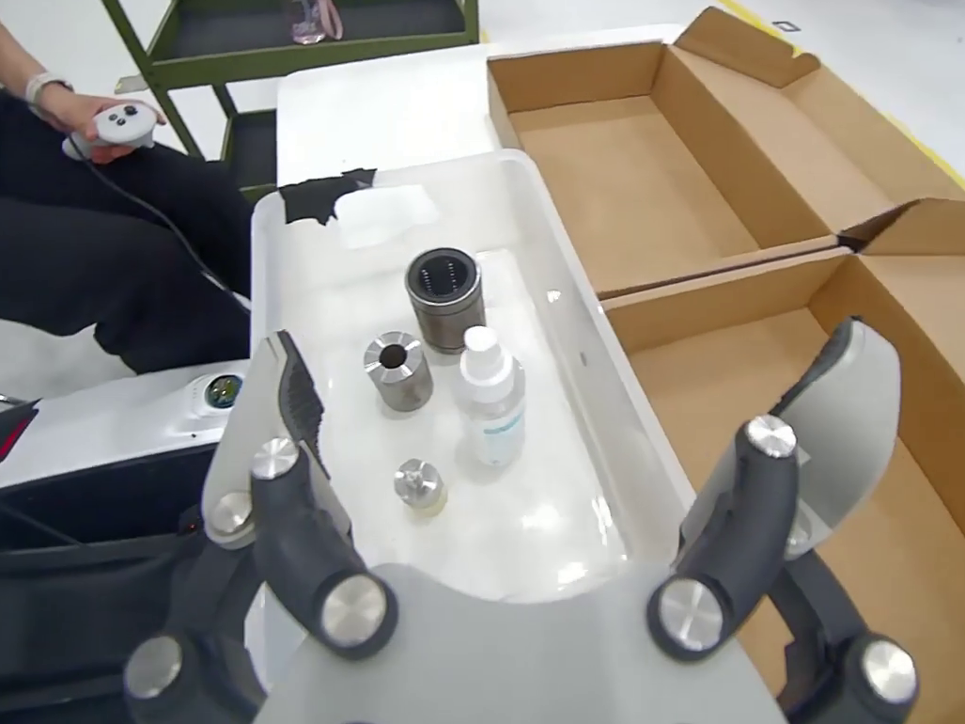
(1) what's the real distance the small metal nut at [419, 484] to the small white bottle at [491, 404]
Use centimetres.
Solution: Around 8 centimetres.
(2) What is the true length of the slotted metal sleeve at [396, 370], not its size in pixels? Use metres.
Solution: Around 0.06 metres long.
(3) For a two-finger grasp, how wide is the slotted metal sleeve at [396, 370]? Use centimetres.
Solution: Best guess: 3 centimetres.
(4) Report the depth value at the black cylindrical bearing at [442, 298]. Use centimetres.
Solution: The depth is 29 centimetres.
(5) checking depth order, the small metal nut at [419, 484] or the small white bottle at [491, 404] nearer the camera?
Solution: The nearer one is the small white bottle.
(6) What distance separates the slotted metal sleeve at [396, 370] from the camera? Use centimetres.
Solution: The depth is 29 centimetres.
